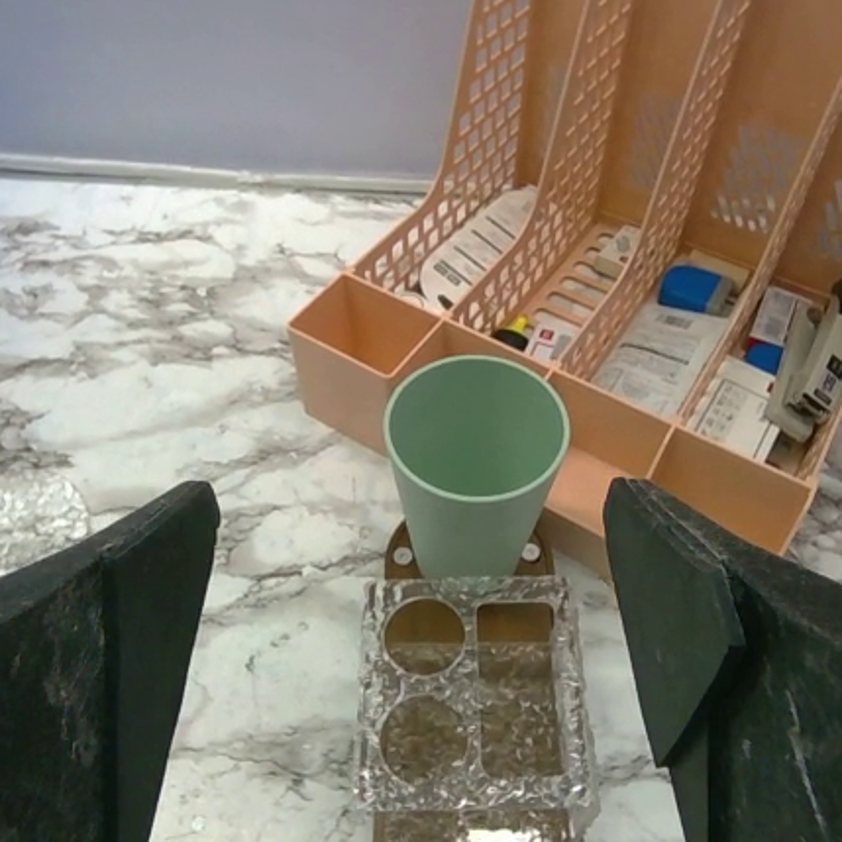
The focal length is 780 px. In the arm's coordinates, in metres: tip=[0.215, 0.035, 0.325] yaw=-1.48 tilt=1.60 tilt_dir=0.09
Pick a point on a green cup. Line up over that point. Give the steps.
Green cup: at (473, 422)
Where the gripper would land: (423, 791)
Offset right in the image: about 0.026 m
Offset up in the image: about 0.180 m
Image right, in the arm's axes = (cos(yaw), sin(yaw)) = (cos(-1.48), sin(-1.48)) = (0.091, -0.996)
Image up, in the arm's axes = (-sin(yaw), cos(yaw)) = (0.996, 0.091)
Move = offset right * image right + offset up * image up = 0.026 * (0.091, -0.996) + 0.180 * (0.996, 0.091) = (0.182, -0.010) m
New position = tip + move = (0.215, 0.035) + (0.182, -0.010) = (0.397, 0.025) m
Length of the move = sqrt(0.182^2 + (-0.010)^2) = 0.182 m
Already lined up (within 0.02 m)? 0.182 >= 0.02, so no
